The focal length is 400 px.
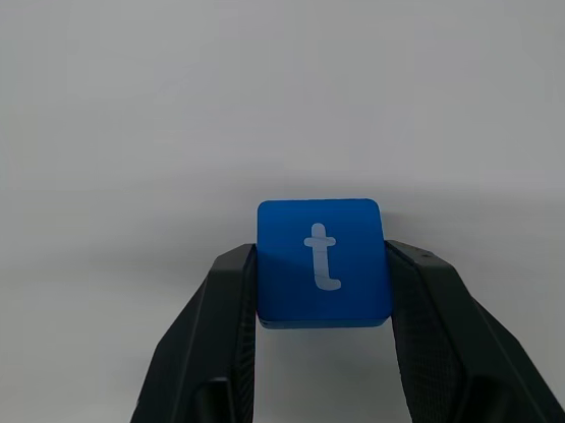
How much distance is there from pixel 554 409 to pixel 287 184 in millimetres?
94

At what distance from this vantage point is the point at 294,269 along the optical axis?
0.307ft

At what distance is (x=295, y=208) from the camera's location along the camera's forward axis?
0.10 m

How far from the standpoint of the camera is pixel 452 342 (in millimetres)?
62

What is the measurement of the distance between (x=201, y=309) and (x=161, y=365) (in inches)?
0.43

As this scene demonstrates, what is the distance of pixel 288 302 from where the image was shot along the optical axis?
0.09 metres

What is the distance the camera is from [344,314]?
0.09 meters

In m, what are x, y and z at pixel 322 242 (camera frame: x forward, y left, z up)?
(0.096, -0.009, -0.007)

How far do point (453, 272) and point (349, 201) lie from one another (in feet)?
0.11

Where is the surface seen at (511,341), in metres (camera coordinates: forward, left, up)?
(0.063, -0.036, -0.021)

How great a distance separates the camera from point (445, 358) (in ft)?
0.21

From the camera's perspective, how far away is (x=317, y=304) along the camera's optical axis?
9.0cm

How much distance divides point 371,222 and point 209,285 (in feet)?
0.14

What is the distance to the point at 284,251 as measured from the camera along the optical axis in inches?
3.76

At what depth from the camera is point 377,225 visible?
0.10 meters

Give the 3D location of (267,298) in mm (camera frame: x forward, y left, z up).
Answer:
(91, 3, -20)
